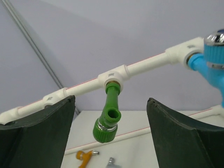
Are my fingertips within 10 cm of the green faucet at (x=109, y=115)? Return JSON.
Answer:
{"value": true}
